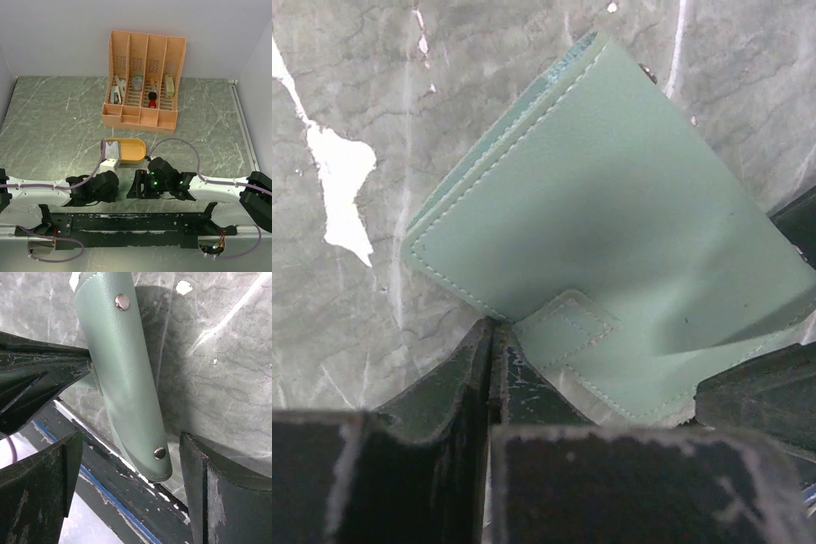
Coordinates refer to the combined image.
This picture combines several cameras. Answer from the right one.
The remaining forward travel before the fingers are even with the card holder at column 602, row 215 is 0.8 centimeters.
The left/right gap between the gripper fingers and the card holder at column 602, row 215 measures 2.8 centimeters right.
